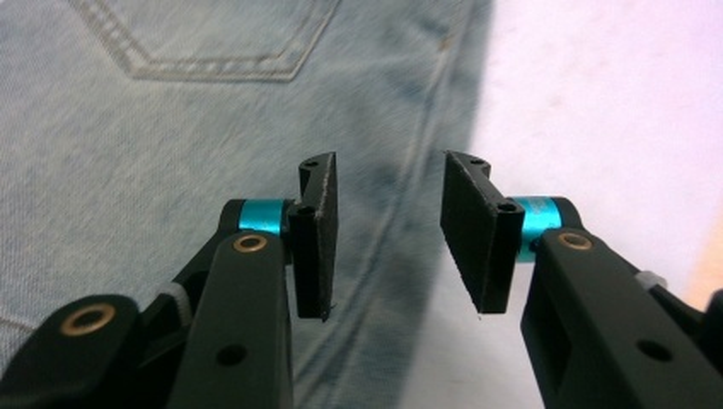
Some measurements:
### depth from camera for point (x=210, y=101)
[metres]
0.172 metres

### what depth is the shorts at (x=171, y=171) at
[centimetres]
15.8 centimetres

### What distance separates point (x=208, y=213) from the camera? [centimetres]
14.7 centimetres

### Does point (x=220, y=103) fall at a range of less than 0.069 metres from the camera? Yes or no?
no

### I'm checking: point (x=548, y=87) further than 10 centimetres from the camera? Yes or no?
yes

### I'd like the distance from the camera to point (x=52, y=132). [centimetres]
17.5 centimetres

